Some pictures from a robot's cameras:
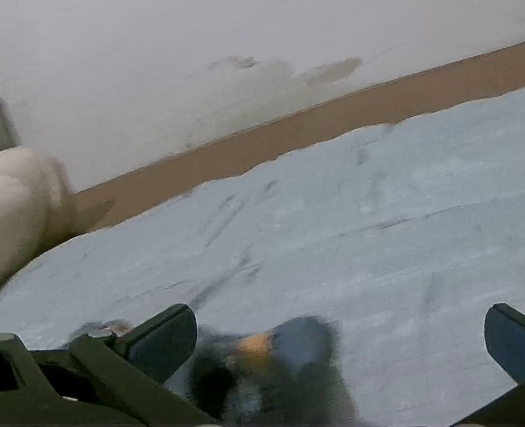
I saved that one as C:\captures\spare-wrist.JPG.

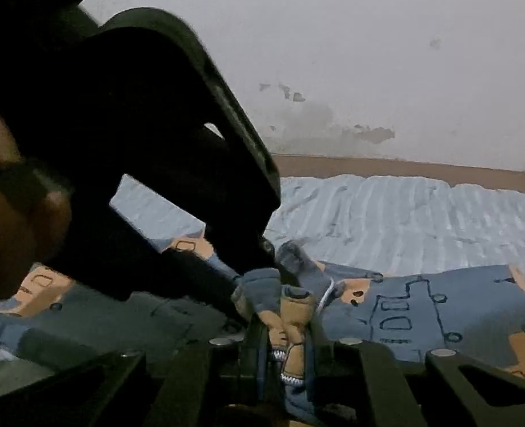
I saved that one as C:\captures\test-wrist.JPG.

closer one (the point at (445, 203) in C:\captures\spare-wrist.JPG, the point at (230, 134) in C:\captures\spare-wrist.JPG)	point at (445, 203) in C:\captures\spare-wrist.JPG
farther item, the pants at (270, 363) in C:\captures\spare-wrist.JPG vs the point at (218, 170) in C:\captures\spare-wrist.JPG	point at (218, 170) in C:\captures\spare-wrist.JPG
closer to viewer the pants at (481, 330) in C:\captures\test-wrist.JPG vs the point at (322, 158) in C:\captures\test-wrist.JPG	pants at (481, 330) in C:\captures\test-wrist.JPG
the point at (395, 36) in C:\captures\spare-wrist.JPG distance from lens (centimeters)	120
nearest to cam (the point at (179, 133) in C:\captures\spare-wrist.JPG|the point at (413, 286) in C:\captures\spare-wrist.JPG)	point at (413, 286) in C:\captures\spare-wrist.JPG
